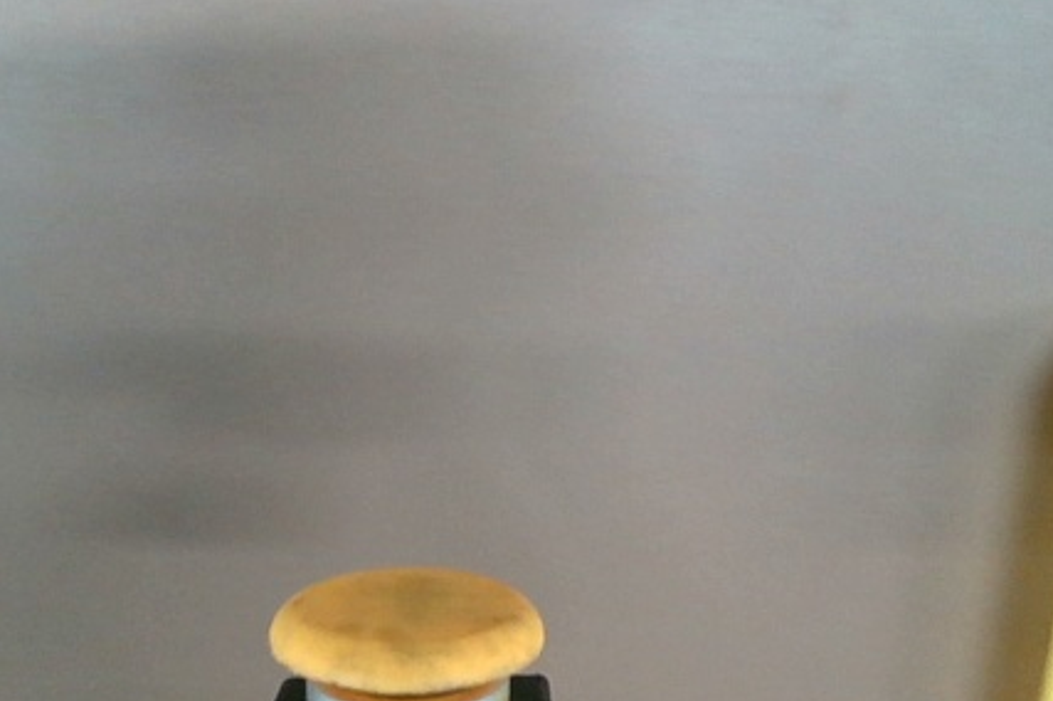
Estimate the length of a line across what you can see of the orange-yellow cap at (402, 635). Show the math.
Real size ≈ 3.9 cm
Endpoints: (270, 635), (543, 635)
Size in pixels = 543 − 270 = 273 px
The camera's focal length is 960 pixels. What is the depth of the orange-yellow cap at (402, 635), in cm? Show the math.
Distance from the camera = focal length × real size ÷ size in pixels = 960 × 3.9 ÷ 273 = 13.7 cm
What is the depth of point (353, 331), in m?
0.335
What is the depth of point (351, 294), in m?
0.330
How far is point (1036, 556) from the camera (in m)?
0.348
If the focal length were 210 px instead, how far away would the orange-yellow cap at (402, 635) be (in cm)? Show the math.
Distance from the camera = focal length × real size ÷ size in pixels = 210 × 3.9 ÷ 273 = 3.0 cm
